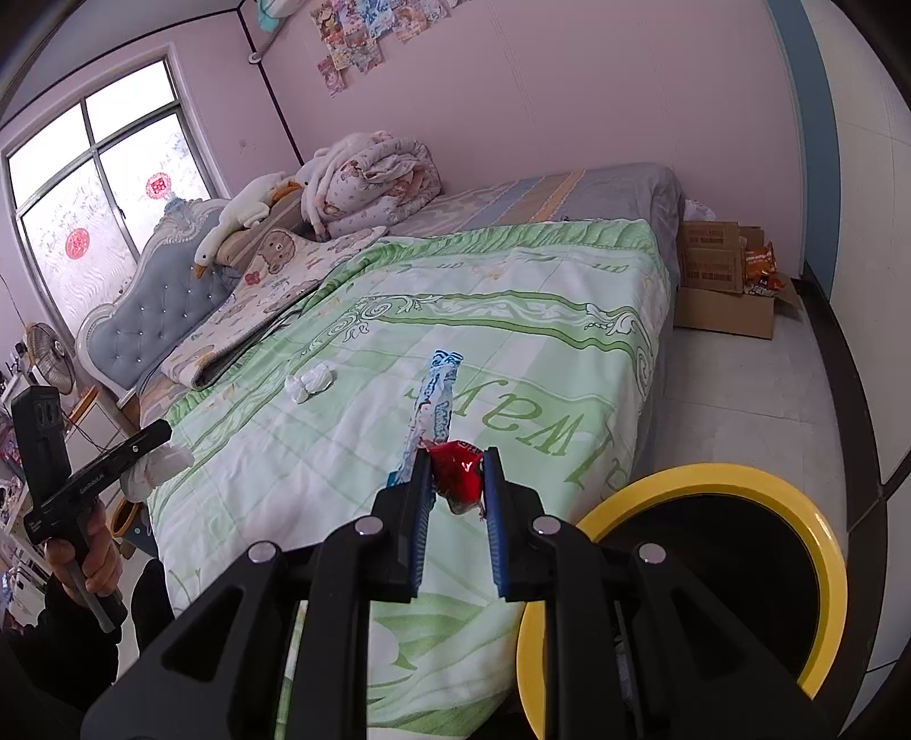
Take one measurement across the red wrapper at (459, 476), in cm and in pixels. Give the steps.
Real size ~ 2.5 cm
Edges: (453, 441), (466, 508)
Size in the image = sqrt((466 - 453)**2 + (508 - 441)**2) = 68 px
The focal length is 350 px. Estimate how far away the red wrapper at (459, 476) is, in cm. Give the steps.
Depth = focal length * real size / size in the image = 350 * 2.5 / 68 = 12.9 cm
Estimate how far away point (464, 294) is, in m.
0.631
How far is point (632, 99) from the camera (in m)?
0.953
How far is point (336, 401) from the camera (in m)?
0.490
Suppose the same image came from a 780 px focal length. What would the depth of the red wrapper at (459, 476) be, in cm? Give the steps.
Depth = focal length * real size / size in the image = 780 * 2.5 / 68 = 28.7 cm
